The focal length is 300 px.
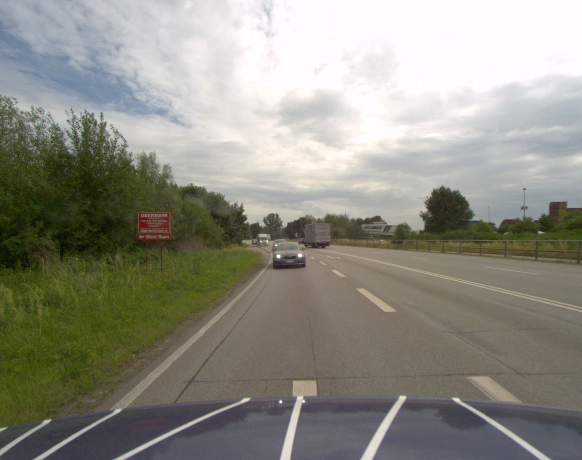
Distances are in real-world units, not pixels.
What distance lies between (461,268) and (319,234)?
31717mm

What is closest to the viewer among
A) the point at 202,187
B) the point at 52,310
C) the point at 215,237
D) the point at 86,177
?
the point at 52,310

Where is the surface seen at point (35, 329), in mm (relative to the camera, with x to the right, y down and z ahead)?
(-3979, 1566, 4795)

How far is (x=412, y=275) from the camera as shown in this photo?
41.2 feet

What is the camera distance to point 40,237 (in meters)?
12.5

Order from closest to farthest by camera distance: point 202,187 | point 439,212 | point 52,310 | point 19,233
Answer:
point 52,310
point 19,233
point 202,187
point 439,212

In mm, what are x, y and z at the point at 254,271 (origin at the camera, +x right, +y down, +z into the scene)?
(-1987, 2287, 16462)

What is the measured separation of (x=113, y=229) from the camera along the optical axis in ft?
51.6

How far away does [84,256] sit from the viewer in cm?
1338

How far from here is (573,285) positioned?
9.02 m

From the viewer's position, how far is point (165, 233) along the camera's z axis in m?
11.5

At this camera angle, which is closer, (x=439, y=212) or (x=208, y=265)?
(x=208, y=265)

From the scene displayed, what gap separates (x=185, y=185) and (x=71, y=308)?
154 ft

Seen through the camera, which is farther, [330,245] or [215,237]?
[330,245]

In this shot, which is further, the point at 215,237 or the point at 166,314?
the point at 215,237

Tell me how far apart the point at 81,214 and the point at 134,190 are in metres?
2.51

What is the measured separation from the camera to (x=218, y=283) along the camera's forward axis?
1110 centimetres

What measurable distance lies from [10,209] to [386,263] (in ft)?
57.1

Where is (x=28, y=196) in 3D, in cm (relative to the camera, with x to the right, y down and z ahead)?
(-1118, -138, 1340)

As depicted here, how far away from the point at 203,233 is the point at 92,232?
16.1 metres

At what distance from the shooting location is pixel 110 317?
6198 millimetres

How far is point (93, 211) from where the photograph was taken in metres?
14.4

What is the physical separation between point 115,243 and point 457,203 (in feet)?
215
